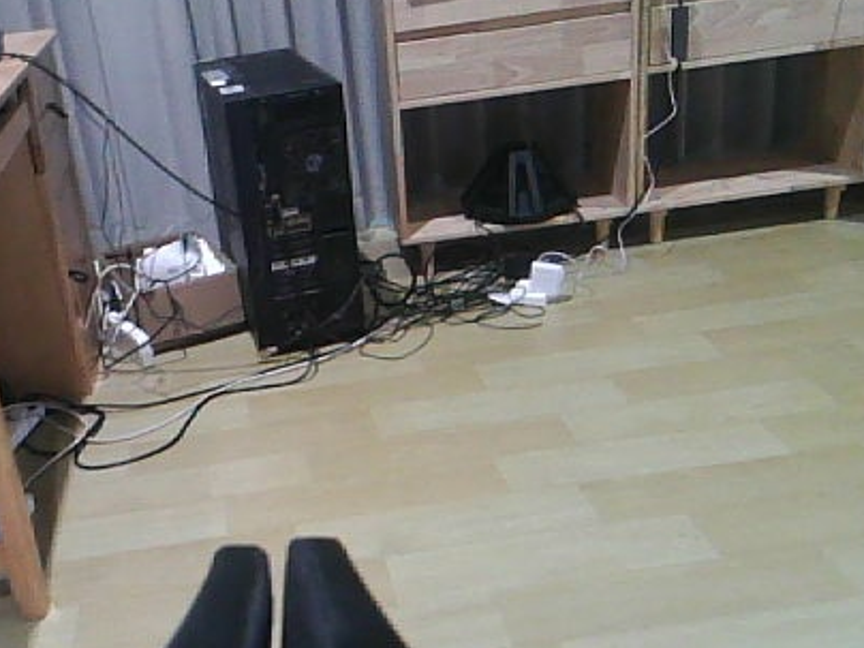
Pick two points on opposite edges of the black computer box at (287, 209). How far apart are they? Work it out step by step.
Real size ~ 71.2 cm
Endpoints: (263, 52), (309, 348)
Size in the image = sqrt((309 - 263)**2 + (348 - 52)**2) = 300 px
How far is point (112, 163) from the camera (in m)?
2.863
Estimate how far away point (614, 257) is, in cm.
267.5
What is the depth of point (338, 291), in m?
2.355
